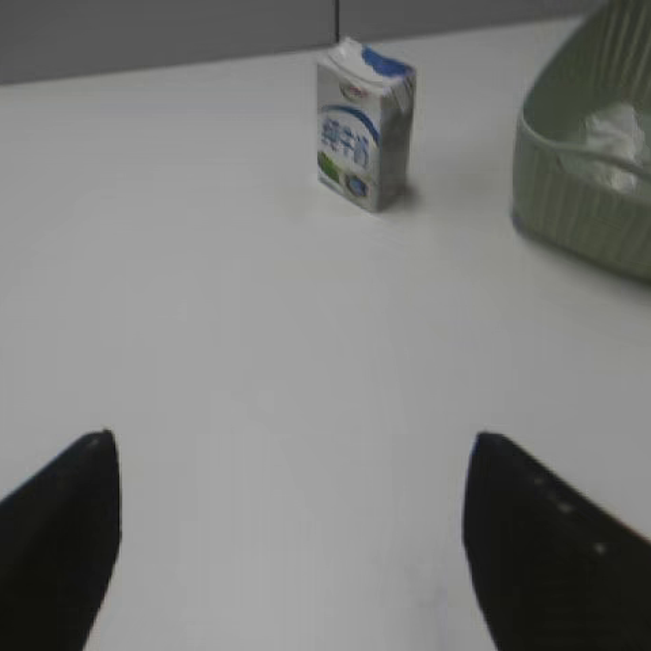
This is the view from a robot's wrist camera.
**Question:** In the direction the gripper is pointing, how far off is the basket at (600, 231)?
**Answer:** about 32.8cm

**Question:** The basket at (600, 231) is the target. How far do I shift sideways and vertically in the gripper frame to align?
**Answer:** right: 20.9cm and down: 4.1cm

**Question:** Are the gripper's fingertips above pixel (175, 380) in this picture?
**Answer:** no

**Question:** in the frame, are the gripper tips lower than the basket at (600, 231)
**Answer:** yes

